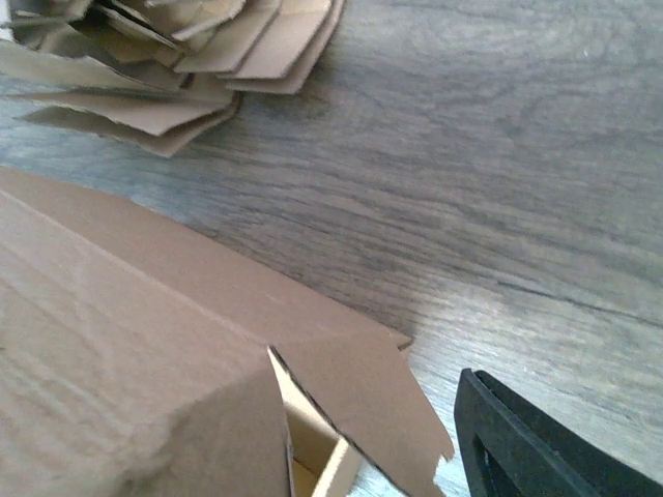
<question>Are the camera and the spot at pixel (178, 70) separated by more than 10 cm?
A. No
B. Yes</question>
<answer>B</answer>
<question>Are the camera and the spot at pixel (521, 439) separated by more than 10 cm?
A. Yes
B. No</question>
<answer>B</answer>
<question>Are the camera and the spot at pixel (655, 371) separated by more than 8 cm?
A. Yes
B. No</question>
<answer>A</answer>
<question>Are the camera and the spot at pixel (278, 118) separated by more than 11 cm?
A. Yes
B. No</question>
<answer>A</answer>
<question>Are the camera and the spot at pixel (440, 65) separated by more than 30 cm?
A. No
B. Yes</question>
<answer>A</answer>
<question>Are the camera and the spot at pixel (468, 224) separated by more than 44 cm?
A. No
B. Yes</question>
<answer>A</answer>
